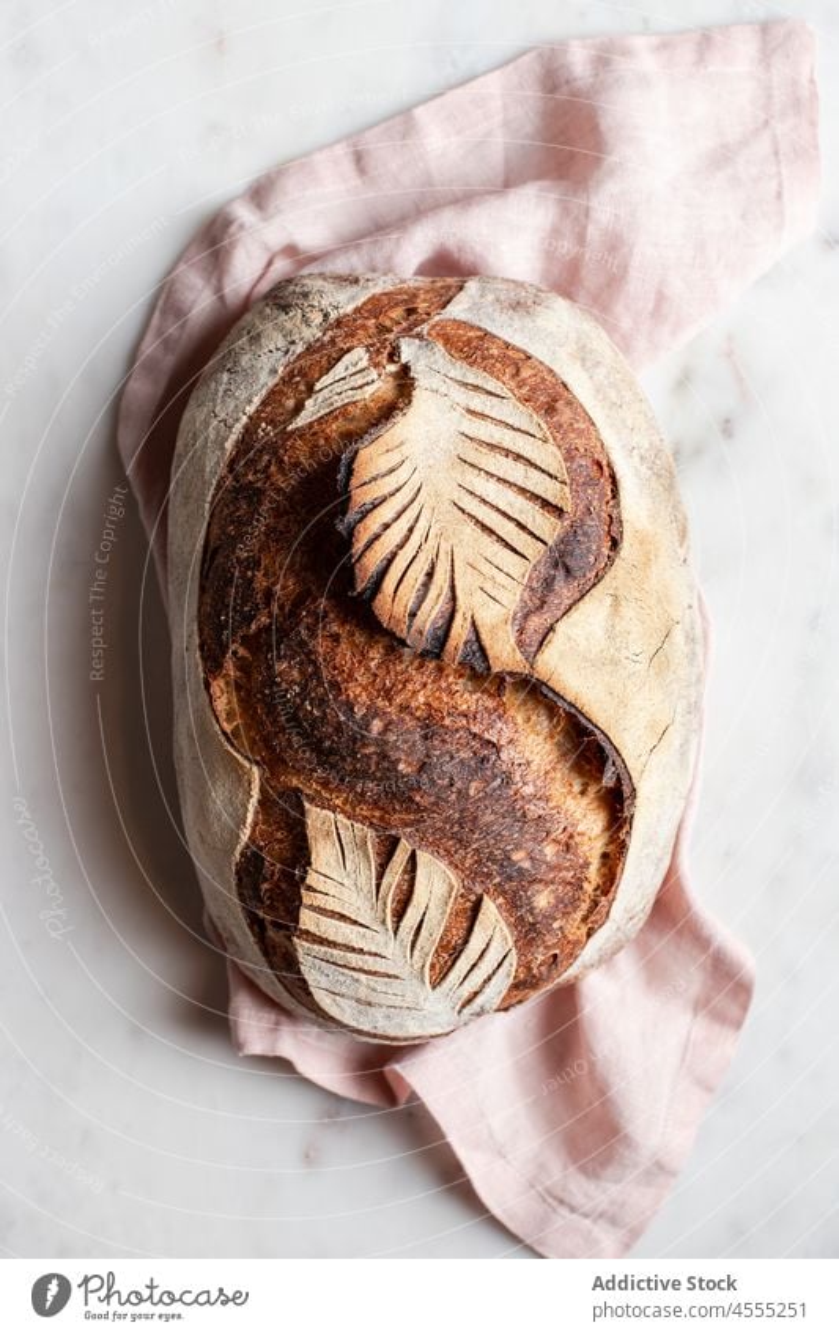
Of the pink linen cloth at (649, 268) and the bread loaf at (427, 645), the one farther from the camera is the pink linen cloth.
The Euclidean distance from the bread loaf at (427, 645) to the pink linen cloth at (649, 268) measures 19.8 cm.
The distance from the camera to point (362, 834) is 56.2 cm.
